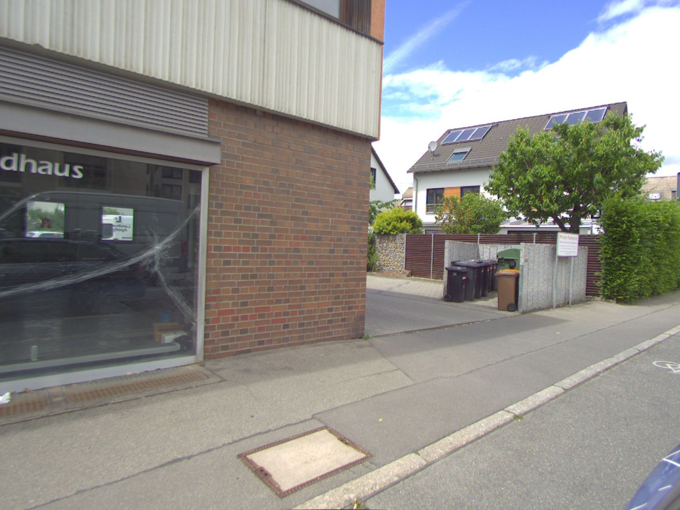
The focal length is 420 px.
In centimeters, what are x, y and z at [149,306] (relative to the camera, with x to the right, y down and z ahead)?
(-396, 103, 875)

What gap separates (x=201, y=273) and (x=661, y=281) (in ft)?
49.1

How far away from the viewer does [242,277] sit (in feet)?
17.3

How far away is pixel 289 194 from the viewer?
564 centimetres

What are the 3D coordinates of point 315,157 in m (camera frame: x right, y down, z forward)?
(-0.35, -1.31, 5.89)

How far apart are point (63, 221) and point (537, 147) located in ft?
50.7

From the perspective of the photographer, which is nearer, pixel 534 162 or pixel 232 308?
pixel 232 308

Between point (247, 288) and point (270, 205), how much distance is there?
107 centimetres

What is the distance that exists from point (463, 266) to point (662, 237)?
7.24m

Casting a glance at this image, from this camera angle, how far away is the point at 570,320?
8.99 meters

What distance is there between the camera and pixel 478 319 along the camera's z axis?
861 centimetres

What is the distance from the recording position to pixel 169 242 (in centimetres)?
465

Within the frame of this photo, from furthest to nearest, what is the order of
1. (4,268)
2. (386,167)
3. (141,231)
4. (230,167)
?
(386,167)
(141,231)
(4,268)
(230,167)

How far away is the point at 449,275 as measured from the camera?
38.2ft

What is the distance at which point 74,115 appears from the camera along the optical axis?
3755 millimetres

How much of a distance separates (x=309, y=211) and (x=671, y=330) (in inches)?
297

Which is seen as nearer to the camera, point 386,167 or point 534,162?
point 534,162

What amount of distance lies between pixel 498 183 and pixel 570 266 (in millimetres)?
4820

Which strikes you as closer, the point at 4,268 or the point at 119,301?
the point at 119,301

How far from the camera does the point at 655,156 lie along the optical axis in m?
13.9

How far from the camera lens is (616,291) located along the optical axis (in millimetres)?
12261

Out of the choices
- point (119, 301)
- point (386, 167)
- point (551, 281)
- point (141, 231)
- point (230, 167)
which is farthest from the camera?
point (386, 167)

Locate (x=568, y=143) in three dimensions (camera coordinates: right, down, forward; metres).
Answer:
(7.16, -3.39, 13.28)
